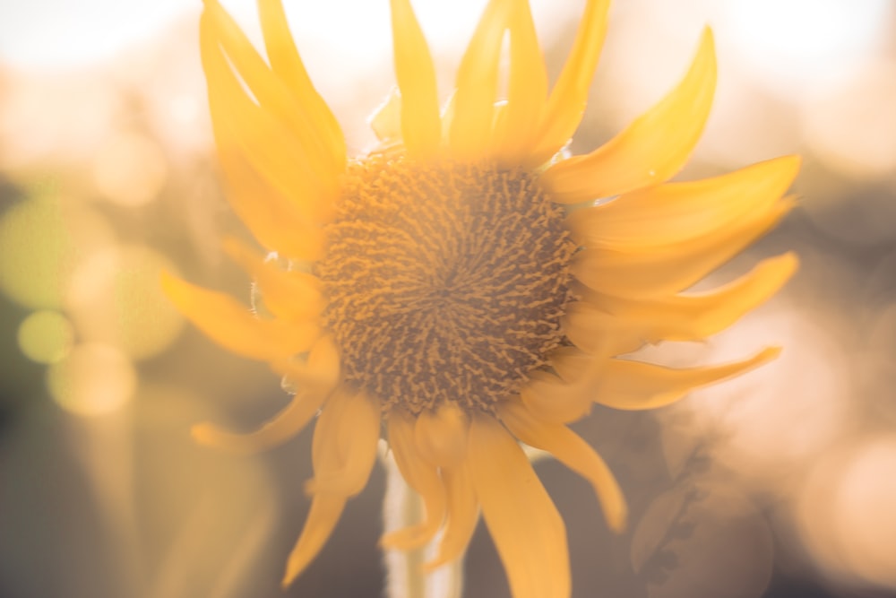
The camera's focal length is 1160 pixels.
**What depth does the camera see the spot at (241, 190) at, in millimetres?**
The spot at (241, 190) sits about 329 mm away.

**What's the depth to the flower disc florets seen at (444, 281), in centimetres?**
36.1 cm.

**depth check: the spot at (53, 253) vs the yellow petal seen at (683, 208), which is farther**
The spot at (53, 253), I'd say.

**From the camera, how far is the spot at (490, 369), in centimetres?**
Depth: 37.4 cm.

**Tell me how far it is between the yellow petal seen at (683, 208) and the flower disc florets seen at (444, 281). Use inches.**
Roughly 3.1 in in a straight line.

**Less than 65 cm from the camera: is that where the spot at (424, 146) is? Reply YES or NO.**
YES

